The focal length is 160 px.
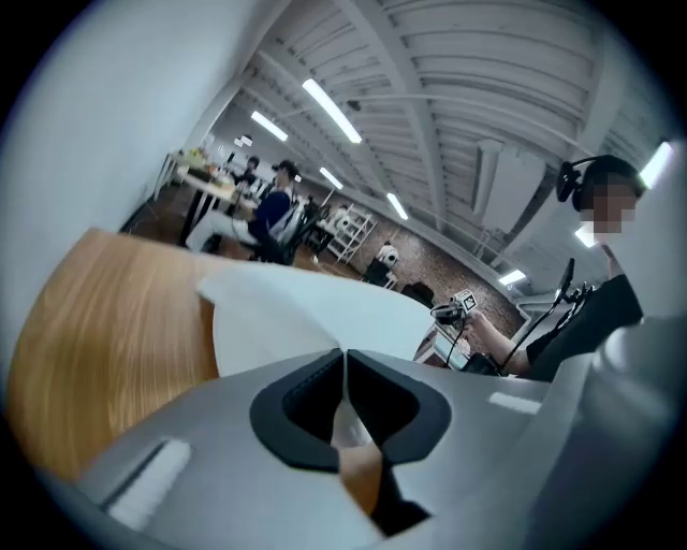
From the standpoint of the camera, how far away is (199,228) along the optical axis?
3.981 feet

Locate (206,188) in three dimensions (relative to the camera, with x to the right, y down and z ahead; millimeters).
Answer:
(-1211, -748, 1082)

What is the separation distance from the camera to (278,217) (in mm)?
1407

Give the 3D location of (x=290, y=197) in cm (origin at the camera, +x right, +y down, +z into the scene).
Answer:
(-50.0, -71.5, 140.7)

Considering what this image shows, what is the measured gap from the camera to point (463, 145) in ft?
4.99

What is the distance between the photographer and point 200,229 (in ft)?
3.99

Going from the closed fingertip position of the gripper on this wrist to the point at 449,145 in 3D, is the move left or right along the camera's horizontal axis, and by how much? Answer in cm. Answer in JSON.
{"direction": "right", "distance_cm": 150.0}

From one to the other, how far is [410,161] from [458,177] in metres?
1.04

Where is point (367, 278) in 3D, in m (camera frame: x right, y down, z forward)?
(0.613, 0.152, 4.058)

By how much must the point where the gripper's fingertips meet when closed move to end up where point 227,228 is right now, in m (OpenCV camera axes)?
(-1.094, -0.470, 1.185)

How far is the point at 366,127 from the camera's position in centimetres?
247.1

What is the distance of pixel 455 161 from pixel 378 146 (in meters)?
1.72

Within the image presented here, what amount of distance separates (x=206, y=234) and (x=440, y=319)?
76.10 inches

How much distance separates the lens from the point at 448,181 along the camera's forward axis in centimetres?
247.4

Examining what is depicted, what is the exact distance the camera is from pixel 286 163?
1.35 metres

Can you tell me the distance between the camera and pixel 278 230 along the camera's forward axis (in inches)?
57.03

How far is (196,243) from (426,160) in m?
3.13

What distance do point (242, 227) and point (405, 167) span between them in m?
3.42

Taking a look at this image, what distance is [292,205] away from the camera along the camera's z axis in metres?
1.44

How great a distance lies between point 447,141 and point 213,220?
301.6 centimetres
